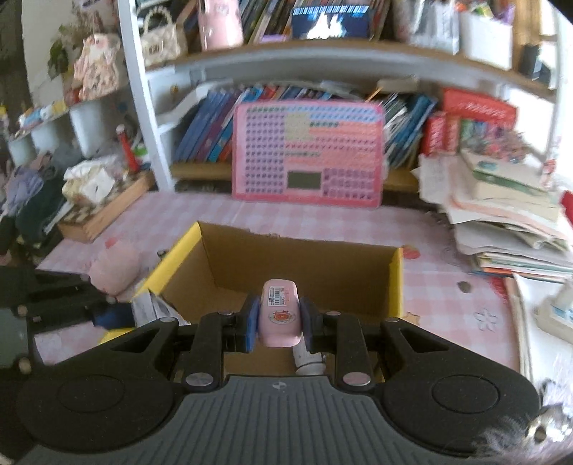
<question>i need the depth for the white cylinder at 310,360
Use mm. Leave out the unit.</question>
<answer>258</answer>
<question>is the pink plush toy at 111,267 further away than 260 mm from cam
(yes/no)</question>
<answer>yes</answer>
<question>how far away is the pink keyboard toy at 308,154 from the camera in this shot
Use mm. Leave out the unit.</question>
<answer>529</answer>
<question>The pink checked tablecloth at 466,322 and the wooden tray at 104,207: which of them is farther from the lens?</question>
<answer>wooden tray</answer>
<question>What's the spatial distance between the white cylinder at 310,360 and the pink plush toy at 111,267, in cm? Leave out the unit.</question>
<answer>32.3</answer>
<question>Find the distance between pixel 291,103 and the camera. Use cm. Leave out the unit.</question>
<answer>51.1</answer>
